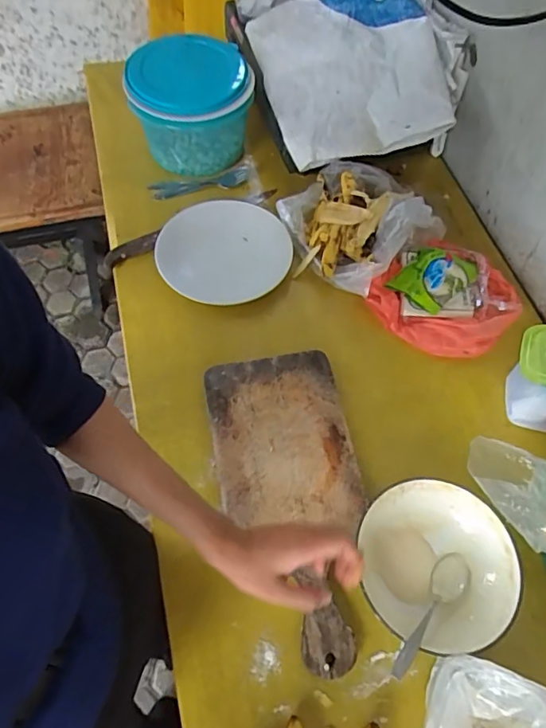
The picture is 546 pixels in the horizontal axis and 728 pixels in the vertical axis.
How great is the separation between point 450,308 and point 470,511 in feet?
0.93

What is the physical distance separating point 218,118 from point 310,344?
377mm

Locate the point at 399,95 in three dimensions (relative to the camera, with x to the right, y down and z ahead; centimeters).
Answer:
(19.6, -41.6, 80.8)

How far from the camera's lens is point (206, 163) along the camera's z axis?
2.860 feet

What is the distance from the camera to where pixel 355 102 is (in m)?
0.82

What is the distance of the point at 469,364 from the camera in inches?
27.81

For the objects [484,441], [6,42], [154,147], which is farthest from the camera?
[6,42]

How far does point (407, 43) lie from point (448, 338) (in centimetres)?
46.6

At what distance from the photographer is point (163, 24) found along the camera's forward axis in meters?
1.27

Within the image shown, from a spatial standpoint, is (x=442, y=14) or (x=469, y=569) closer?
(x=469, y=569)

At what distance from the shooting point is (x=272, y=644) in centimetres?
54.6

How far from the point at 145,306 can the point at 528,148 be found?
1.940ft

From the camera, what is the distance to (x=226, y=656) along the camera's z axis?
1.783ft

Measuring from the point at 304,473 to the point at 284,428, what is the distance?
0.06 m

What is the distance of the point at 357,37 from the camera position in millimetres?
824

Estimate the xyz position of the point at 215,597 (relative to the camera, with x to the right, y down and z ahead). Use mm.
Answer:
(-63, 254, 567)

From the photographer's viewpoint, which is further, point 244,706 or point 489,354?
point 489,354

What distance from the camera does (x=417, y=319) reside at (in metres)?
0.73

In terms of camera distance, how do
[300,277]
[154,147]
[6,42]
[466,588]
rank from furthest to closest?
1. [6,42]
2. [154,147]
3. [300,277]
4. [466,588]

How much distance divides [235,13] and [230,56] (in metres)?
0.19

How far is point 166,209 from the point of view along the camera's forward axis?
0.85 m

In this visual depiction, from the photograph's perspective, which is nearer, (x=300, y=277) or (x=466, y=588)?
(x=466, y=588)

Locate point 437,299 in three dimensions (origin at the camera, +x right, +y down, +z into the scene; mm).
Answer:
(227, -90, 719)
